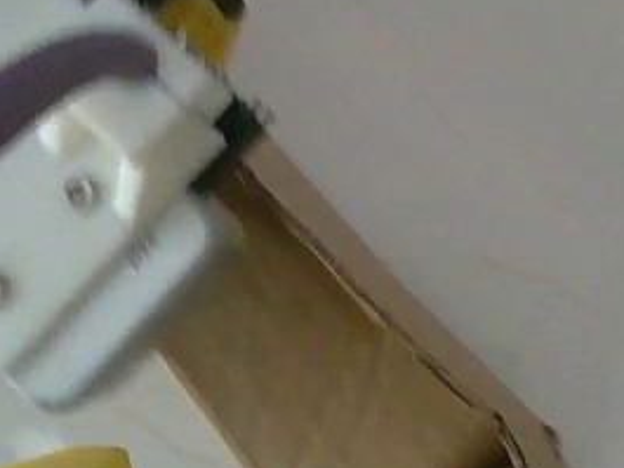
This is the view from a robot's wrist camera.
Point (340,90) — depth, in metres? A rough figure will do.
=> It's roughly 0.41 m from the lens.
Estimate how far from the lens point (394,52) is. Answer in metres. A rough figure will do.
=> Roughly 0.41 m from the viewpoint.
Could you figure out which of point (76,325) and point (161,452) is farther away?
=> It's point (161,452).
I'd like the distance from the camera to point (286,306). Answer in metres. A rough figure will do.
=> Depth: 0.20 m.
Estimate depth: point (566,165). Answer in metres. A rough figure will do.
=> Maybe 0.37 m.
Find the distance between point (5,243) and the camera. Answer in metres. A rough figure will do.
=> I'd estimate 0.14 m.
